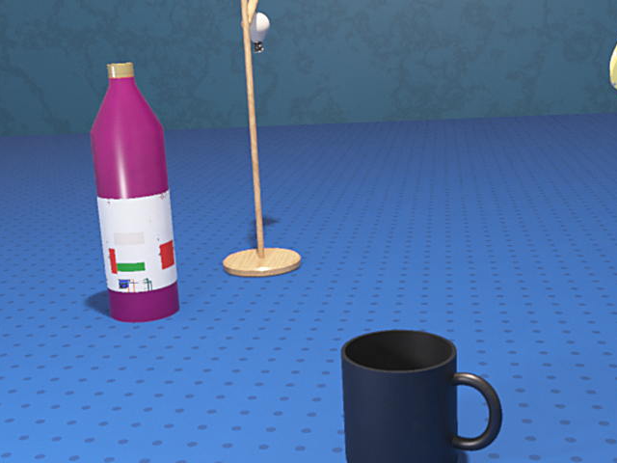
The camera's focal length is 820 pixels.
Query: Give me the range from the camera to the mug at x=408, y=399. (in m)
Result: roughly 0.599 metres
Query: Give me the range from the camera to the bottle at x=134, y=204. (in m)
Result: roughly 0.967 metres
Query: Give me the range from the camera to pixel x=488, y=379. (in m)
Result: roughly 0.792 metres
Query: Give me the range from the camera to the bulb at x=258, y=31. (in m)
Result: roughly 1.230 metres
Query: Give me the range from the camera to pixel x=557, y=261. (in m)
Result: roughly 1.167 metres
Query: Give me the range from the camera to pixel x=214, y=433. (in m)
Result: roughly 0.709 metres
